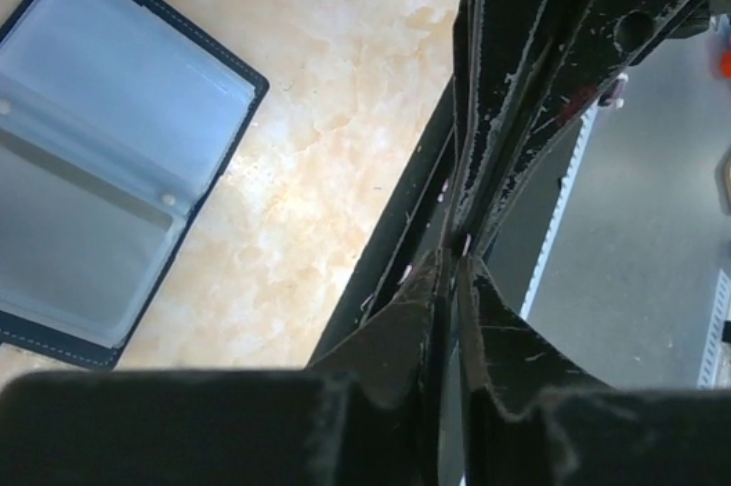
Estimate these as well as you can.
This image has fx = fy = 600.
Operator: So is the card holder at (28,210) left of the fingers, or right of them?
(a) right
(b) left
Robot: b
Operator: How far ahead of your fingertips is the card holder at (28,210), counting only the way the gripper faces?
(a) 44 millimetres
(b) 31 millimetres
(c) 62 millimetres
(d) 87 millimetres
Robot: c
